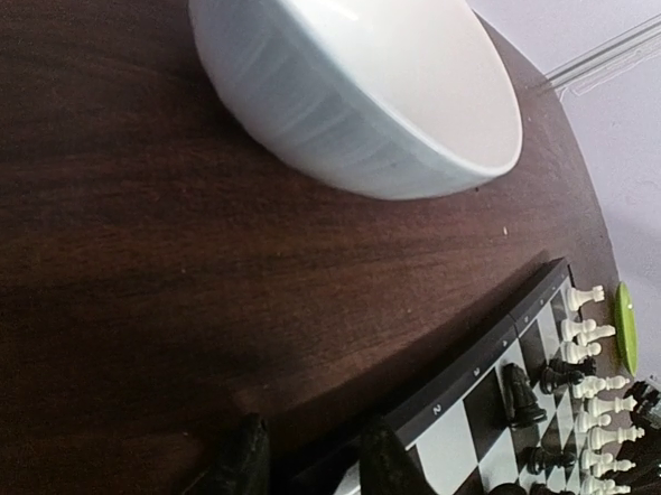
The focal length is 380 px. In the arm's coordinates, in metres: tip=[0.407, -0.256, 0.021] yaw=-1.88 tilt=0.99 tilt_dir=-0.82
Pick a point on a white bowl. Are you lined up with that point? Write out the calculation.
White bowl: at (396, 66)
Spot straight below the gripper: (290, 428)
Offset right in the image ≈ 0.023 m
Offset up in the image ≈ 0.130 m
Image right, in the arm's axes = (cos(yaw), sin(yaw)) = (cos(-1.88), sin(-1.88)) = (-0.304, -0.953)
Image up, in the arm's axes = (-sin(yaw), cos(yaw)) = (0.953, -0.304)
Move = offset right × image right + offset up × image up = 0.023 × (-0.304, -0.953) + 0.130 × (0.953, -0.304) = (0.117, -0.061) m
Goal = tip + move = (0.407, -0.256) + (0.117, -0.061) = (0.524, -0.317) m
Length of the move = √(0.117² + (-0.061)²) = 0.132 m
Lined up (within 0.02 m)? 0.132 ≥ 0.02, so no
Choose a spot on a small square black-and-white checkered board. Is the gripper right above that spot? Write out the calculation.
Small square black-and-white checkered board: at (465, 447)
Spot straight below the gripper: (290, 428)
Offset right in the image ≈ 0.070 m
Offset up in the image ≈ -0.014 m
Image right, in the arm's axes = (cos(yaw), sin(yaw)) = (cos(-1.88), sin(-1.88)) = (-0.304, -0.953)
Image up, in the arm's axes = (-sin(yaw), cos(yaw)) = (0.953, -0.304)
Move = offset right × image right + offset up × image up = 0.070 × (-0.304, -0.953) + (-0.014) × (0.953, -0.304) = (-0.035, -0.062) m
Goal = tip + move = (0.407, -0.256) + (-0.035, -0.062) = (0.372, -0.318) m
Length of the move = √((-0.035)² + (-0.062)²) = 0.071 m
Lined up (within 0.02 m)? 0.071 ≥ 0.02, so no
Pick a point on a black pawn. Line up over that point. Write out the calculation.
Black pawn: at (528, 413)
Spot straight below the gripper: (290, 428)
Offset right in the image ≈ 0.116 m
Offset up in the image ≈ -0.007 m, after correcting for the viewing angle (in raw pixels, the point is above the landing spot)
Image right, in the arm's axes = (cos(yaw), sin(yaw)) = (cos(-1.88), sin(-1.88)) = (-0.304, -0.953)
Image up, in the arm's axes = (-sin(yaw), cos(yaw)) = (0.953, -0.304)
Move = offset right × image right + offset up × image up = 0.116 × (-0.304, -0.953) + (-0.007) × (0.953, -0.304) = (-0.042, -0.108) m
Goal = tip + move = (0.407, -0.256) + (-0.042, -0.108) = (0.365, -0.364) m
Length of the move = √((-0.042)² + (-0.108)²) = 0.116 m
Lined up to begin with (within 0.02 m)? 0.116 ≥ 0.02, so no
